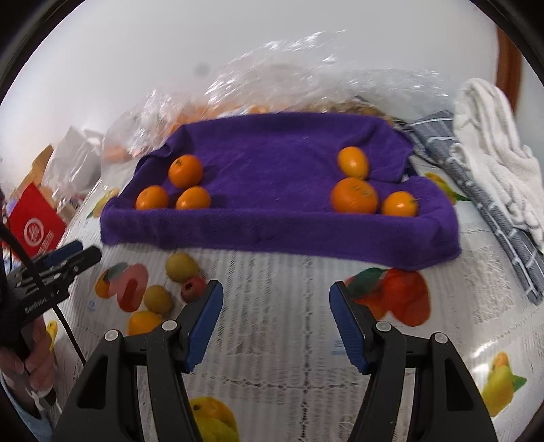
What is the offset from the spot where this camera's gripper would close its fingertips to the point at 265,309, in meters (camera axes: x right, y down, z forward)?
(-0.010, 0.020, 0.015)

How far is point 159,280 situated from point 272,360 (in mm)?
120

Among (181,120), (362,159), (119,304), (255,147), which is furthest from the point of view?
(181,120)

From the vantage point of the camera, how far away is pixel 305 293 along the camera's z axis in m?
0.148

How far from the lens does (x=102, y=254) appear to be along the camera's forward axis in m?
0.192

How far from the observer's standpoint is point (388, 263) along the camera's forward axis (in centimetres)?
15.0

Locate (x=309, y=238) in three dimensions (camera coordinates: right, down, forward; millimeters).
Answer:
(25, 5, 155)

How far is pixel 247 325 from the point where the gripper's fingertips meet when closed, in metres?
0.039

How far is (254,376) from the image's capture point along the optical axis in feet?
0.374

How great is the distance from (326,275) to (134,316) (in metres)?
0.150

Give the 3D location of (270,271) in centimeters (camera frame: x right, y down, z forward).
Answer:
(-0.5, 3.2, 16.2)

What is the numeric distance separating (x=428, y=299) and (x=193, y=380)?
187 mm

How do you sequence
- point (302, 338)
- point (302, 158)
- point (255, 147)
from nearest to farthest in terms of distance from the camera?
point (302, 338)
point (302, 158)
point (255, 147)

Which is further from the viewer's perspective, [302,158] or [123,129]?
[123,129]

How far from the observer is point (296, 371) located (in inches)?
4.48

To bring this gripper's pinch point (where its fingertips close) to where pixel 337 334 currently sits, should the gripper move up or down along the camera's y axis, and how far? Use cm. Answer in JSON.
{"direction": "down", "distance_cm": 3.4}

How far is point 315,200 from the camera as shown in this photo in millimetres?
199

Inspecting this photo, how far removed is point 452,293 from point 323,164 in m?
0.193

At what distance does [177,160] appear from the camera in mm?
213

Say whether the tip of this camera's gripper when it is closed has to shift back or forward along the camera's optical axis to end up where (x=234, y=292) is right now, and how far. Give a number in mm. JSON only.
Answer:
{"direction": "forward", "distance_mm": 25}

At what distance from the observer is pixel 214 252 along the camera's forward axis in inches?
7.03

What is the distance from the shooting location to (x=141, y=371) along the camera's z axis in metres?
0.113

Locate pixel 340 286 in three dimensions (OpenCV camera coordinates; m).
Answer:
(0.034, 0.029, 0.105)

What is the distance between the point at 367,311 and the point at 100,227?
0.286 metres

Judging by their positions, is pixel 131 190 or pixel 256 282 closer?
pixel 256 282

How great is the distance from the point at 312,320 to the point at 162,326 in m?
0.099

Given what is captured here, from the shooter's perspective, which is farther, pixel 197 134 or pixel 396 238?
pixel 197 134
